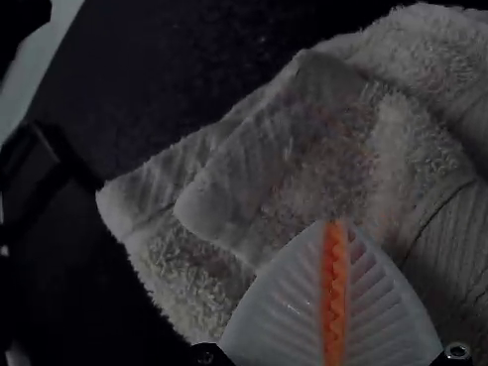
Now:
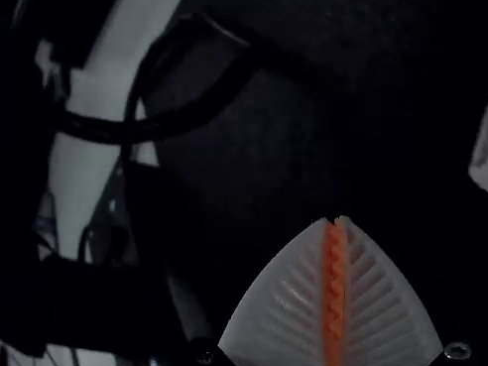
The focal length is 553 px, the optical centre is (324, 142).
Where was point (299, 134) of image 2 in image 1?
[87, 245]
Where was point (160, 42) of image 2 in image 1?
[9, 142]
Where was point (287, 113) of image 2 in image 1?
[80, 225]
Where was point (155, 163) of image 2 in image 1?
[7, 254]
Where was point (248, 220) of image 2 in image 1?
[60, 316]
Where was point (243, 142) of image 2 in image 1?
[56, 246]
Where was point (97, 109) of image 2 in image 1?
out of view
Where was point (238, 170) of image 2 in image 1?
[53, 271]
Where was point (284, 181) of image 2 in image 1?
[79, 285]
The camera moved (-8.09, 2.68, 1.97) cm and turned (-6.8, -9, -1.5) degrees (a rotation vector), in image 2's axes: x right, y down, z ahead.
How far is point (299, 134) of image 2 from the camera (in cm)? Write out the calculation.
Match in image 1: (87, 245)
Lens distortion: too large to triangulate
Depth by eye ≈ 30.0 cm
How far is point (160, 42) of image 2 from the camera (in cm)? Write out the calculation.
Match in image 1: (9, 142)
Lens distortion: too large to triangulate
Depth by eye ≈ 44.7 cm
